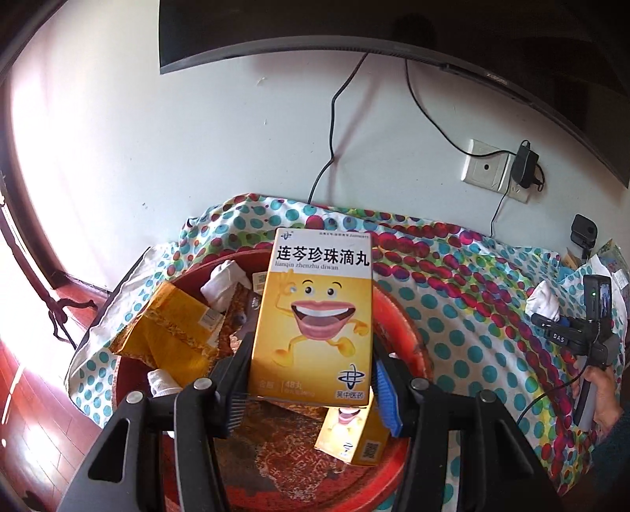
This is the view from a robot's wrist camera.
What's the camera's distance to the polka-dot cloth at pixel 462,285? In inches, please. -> About 13.1 in.
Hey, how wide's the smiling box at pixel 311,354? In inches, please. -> Roughly 1.9 in.
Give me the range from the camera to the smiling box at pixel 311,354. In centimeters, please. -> I'd say 9.5 cm.
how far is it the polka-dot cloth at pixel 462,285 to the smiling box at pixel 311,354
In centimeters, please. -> Best guess: 34.0 cm.
